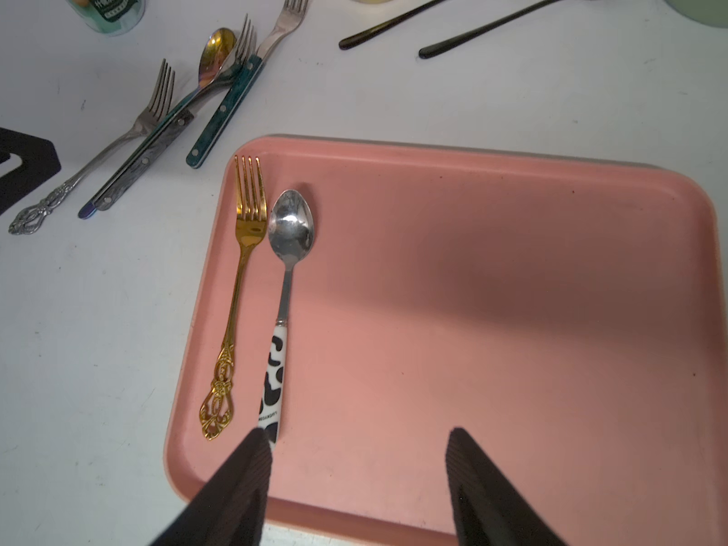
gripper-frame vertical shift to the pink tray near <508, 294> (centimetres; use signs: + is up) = -3
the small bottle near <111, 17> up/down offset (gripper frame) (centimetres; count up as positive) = 16
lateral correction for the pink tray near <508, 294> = right
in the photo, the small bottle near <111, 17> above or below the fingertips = above
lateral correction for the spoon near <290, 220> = left
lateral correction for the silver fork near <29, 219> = left
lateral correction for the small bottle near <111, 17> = left
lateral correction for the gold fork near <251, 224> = left
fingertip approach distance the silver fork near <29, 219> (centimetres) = 21
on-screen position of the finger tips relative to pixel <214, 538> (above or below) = above
